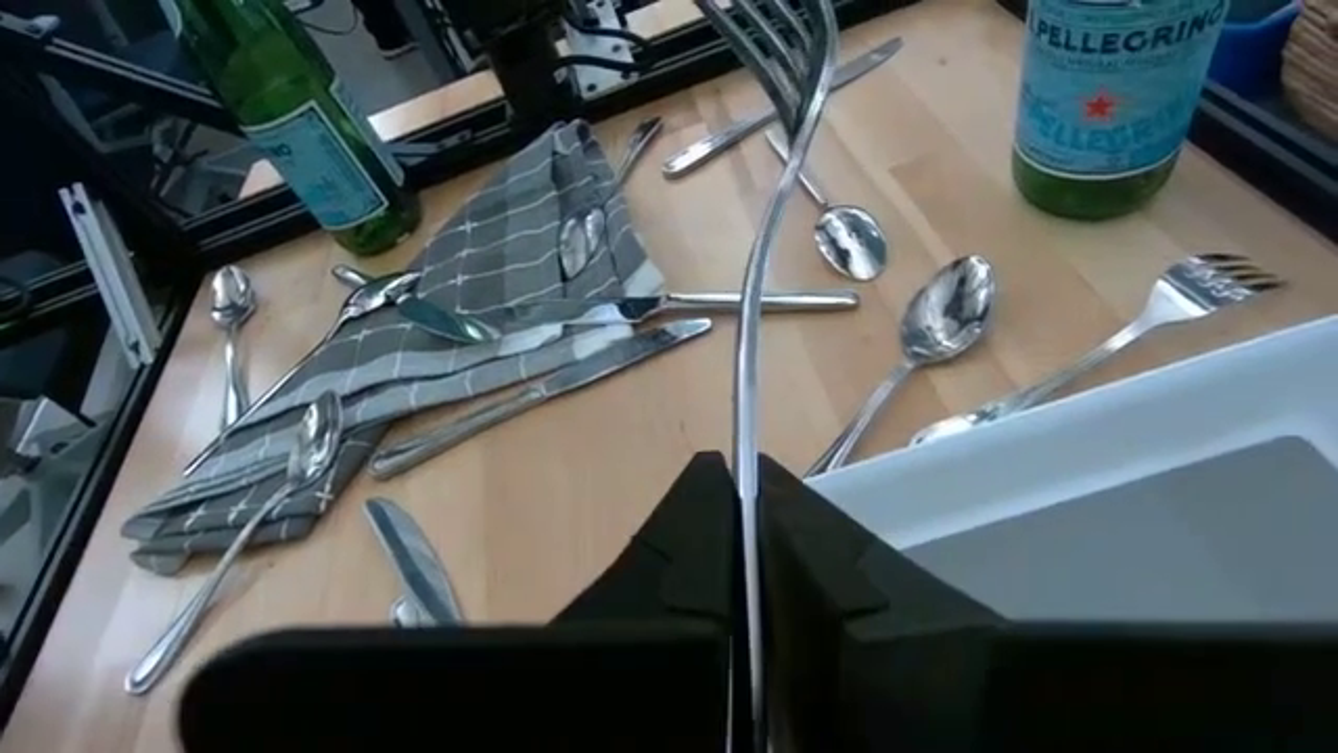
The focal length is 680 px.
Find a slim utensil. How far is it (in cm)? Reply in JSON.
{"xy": [630, 352], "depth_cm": 39.7}
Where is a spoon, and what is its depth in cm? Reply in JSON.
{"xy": [946, 321], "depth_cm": 33.9}
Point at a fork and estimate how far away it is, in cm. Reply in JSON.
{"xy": [1205, 283], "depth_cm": 30.1}
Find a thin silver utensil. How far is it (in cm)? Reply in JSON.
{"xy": [847, 233], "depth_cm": 40.6}
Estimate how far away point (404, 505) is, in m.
0.38
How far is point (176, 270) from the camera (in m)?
0.60
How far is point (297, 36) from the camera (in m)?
0.45
